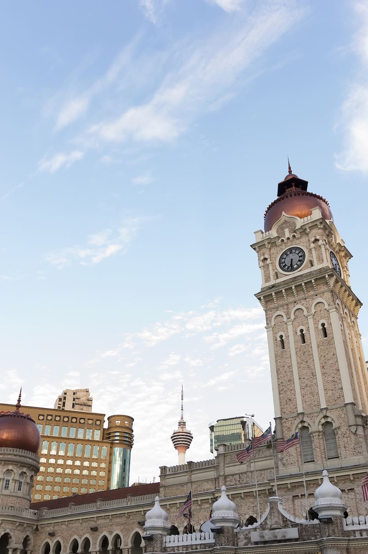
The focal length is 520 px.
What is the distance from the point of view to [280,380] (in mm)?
40031

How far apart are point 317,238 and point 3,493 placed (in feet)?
122

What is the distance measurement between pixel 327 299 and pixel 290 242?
265 inches

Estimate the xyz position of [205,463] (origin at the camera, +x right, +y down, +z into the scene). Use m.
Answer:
(1.71, 14.61, 41.00)

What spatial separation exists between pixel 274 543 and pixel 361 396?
18.2m

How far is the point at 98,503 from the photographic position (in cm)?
4641

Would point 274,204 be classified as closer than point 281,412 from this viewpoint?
No

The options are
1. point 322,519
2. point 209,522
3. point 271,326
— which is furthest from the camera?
point 271,326

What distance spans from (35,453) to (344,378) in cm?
3306

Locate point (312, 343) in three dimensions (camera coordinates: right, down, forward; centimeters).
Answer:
(975, 502, 3962)

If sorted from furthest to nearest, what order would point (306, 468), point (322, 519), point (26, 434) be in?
point (26, 434) → point (306, 468) → point (322, 519)

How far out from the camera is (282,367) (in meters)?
40.5

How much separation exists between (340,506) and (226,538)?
5.74 meters

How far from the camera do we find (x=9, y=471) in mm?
50875

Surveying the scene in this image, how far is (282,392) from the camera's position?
39.5 m

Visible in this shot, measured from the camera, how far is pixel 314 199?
46.6m

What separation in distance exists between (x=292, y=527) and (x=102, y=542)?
27.7m

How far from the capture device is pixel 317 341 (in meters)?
39.6

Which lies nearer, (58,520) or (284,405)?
(284,405)

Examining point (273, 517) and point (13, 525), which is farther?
point (13, 525)

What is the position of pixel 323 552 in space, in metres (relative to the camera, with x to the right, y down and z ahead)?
(5.75, 11.33, 21.53)

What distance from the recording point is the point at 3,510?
4866cm

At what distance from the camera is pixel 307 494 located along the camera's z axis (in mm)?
34500
